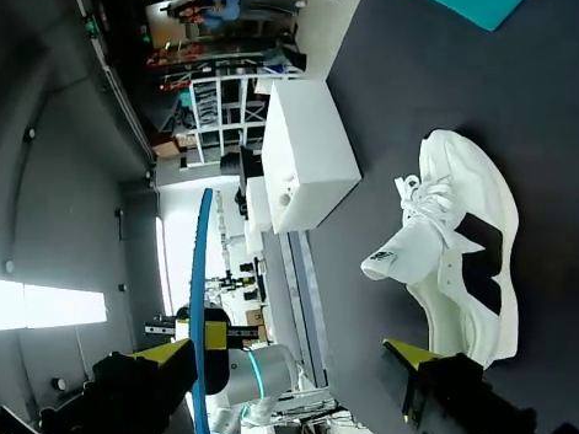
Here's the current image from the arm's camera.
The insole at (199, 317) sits 156 millimeters from the camera.
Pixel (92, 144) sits 3208 millimeters from the camera.
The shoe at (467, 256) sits 201 millimeters from the camera.
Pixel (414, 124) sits 349 millimeters from the camera.
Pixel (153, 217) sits 4663 millimeters from the camera.
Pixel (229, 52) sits 2831 millimeters from the camera.
